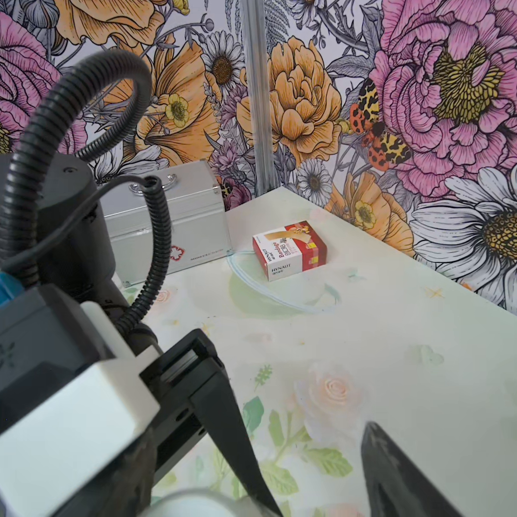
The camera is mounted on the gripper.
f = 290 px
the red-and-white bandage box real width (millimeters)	139
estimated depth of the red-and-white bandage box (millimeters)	597
